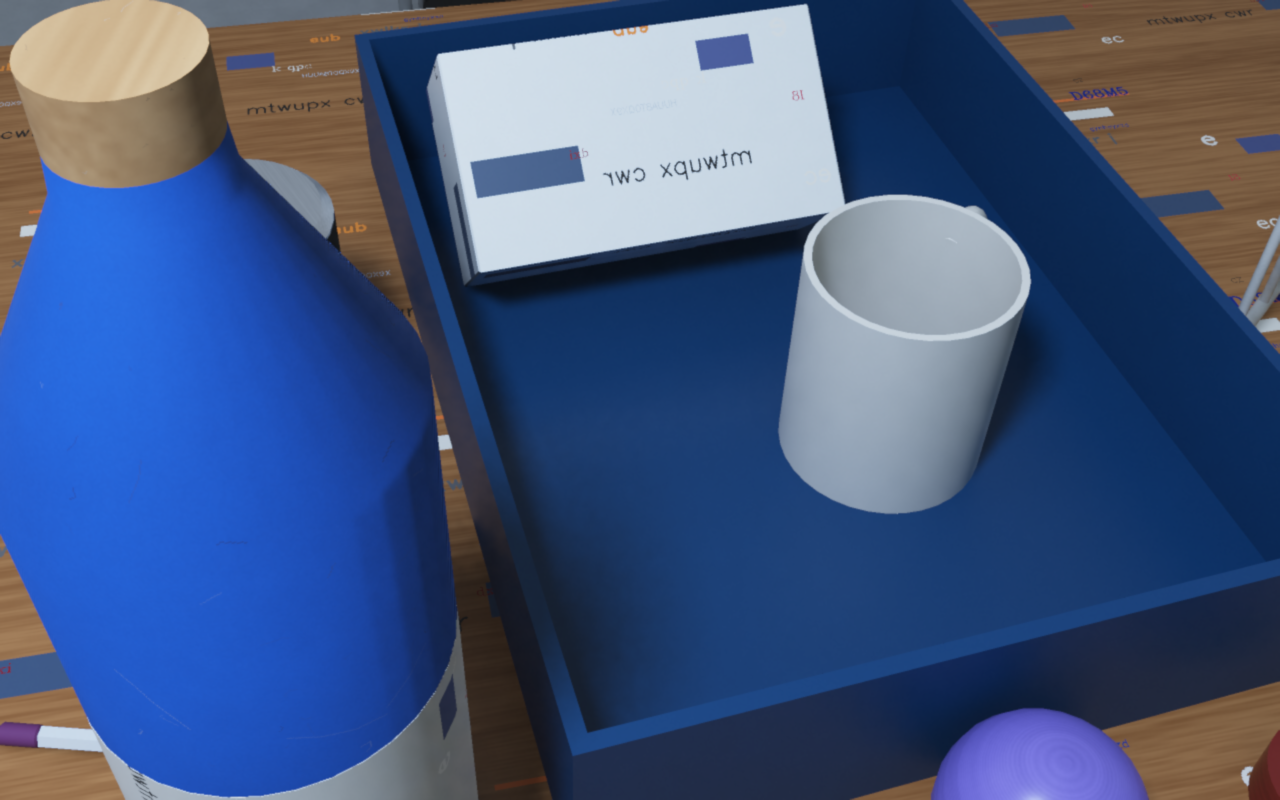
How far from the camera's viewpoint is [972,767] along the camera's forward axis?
42.1 cm

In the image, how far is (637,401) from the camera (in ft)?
1.964

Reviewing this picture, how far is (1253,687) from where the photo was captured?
508 mm

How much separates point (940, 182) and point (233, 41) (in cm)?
40.5

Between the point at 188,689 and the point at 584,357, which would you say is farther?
the point at 584,357

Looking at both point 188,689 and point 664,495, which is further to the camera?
point 664,495

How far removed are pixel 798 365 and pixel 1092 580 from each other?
140 mm

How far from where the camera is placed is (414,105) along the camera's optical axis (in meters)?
0.693

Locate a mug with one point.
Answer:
[891, 386]

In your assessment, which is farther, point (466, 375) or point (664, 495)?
point (664, 495)

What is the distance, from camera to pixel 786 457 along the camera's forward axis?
1.895 ft

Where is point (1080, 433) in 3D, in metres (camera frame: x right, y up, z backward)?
(0.187, -0.014, -0.593)

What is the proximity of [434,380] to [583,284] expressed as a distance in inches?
3.63

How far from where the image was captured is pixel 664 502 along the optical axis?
0.559m

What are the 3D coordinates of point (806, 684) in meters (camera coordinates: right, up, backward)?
(0.050, -0.085, -0.417)

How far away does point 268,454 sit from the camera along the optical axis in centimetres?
24.3

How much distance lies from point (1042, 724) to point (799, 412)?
17.0cm

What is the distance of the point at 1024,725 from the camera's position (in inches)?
16.71
